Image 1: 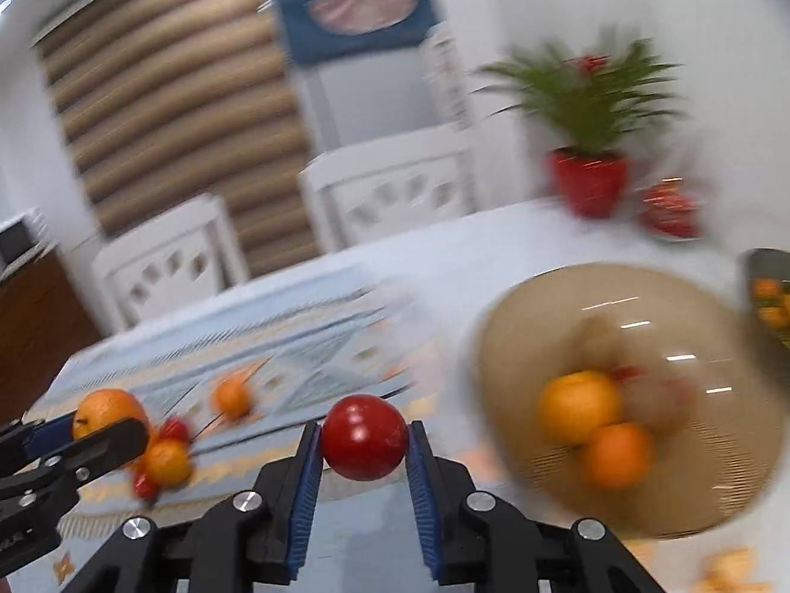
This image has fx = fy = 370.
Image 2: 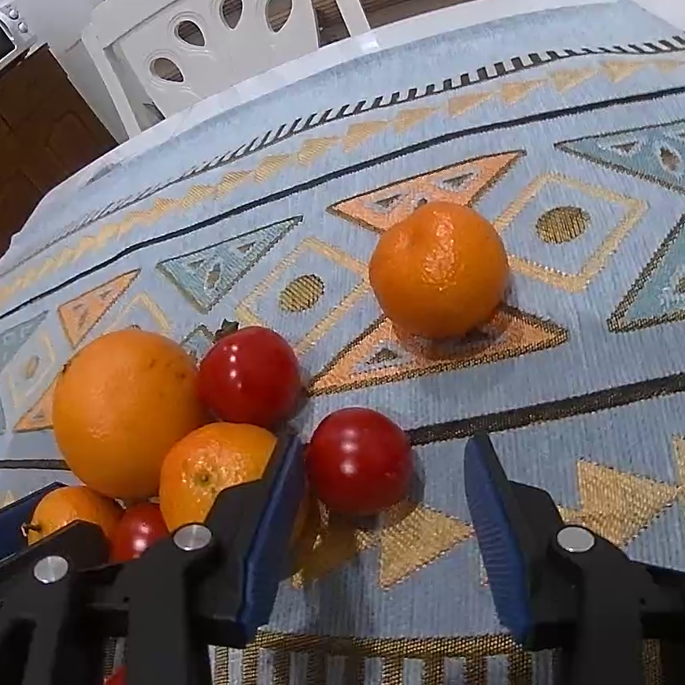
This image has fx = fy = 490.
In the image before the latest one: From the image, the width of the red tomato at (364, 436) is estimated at twenty-eight millimetres.
